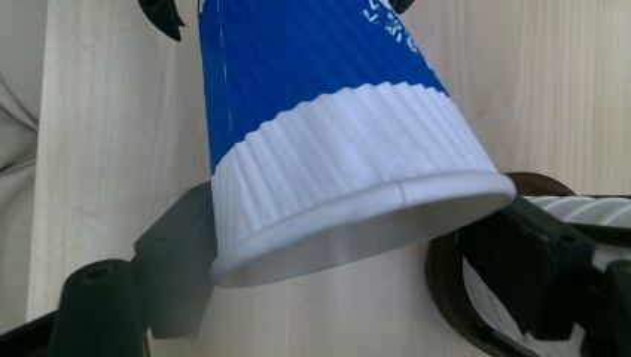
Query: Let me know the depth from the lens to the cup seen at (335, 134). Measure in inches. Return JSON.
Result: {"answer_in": 2.1}
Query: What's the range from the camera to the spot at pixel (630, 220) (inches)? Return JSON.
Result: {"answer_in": 4.4}
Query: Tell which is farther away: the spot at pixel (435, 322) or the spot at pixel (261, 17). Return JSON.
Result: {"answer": "spot at pixel (435, 322)"}
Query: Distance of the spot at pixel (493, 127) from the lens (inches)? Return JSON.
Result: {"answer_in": 7.6}
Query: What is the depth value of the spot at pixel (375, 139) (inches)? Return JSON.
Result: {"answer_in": 2.0}
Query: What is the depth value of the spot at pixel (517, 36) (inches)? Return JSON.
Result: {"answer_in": 7.7}
